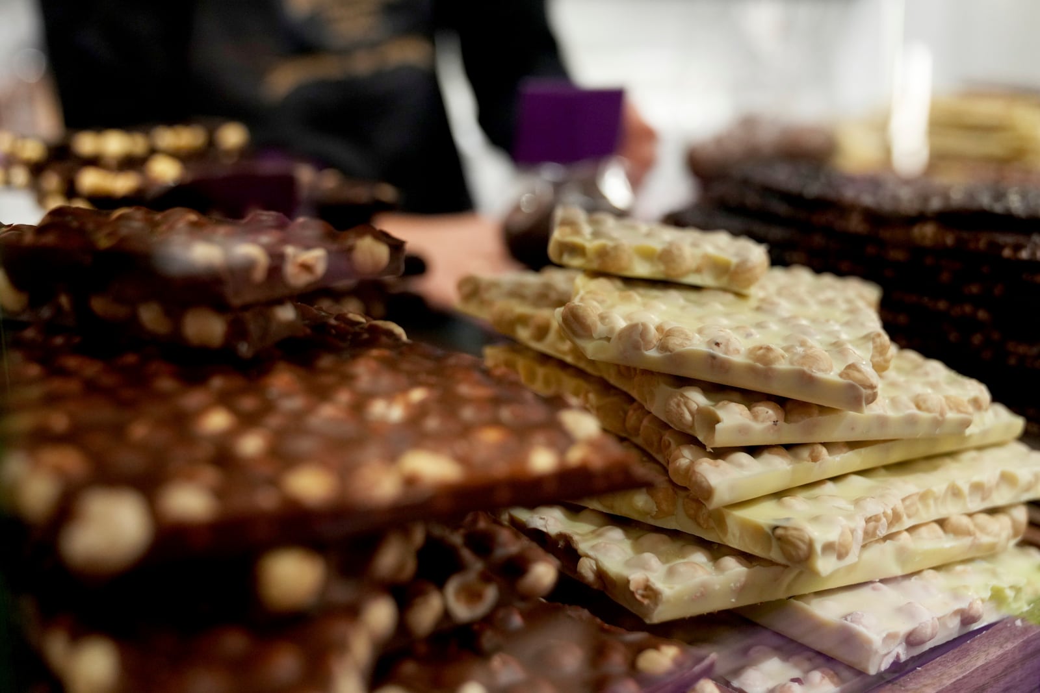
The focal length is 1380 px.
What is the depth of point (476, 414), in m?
0.372
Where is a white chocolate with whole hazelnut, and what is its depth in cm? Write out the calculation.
Location: (741, 460)
Endpoints: (483, 356), (1012, 440)
Size in pixels = √((1012 - 483)² + (440 - 356)²) = 536 px
Physical size ≈ 17.8 cm
Distance = focal length · physical size / size in pixels = 1380 · 17.8 / 536 = 45.8 cm
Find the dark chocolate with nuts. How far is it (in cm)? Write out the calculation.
Location: (228, 582)
Endpoints: (15, 592), (415, 566)
Size in pixels = √((415 - 15)² + (592 - 566)²) = 401 px
Physical size ≈ 10.1 cm
Distance = focal length · physical size / size in pixels = 1380 · 10.1 / 401 = 34.8 cm
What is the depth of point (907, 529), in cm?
46.8
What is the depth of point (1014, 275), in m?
0.596
